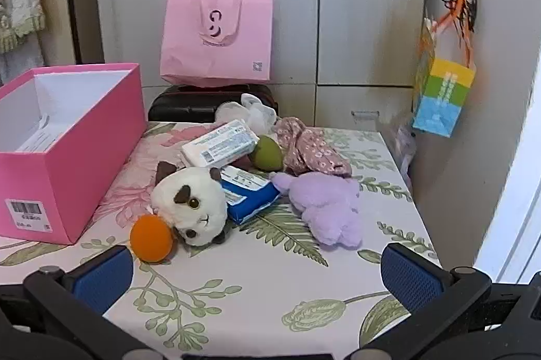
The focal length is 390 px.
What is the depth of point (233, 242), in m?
0.376
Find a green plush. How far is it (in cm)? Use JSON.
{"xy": [268, 152], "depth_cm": 47.6}
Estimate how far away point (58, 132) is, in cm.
58.5
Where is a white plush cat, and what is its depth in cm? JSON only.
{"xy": [193, 203], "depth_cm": 33.8}
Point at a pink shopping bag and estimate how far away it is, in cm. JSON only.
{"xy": [219, 43], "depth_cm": 104.7}
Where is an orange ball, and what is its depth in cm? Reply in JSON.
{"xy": [152, 238], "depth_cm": 33.6}
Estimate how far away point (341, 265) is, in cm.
34.5
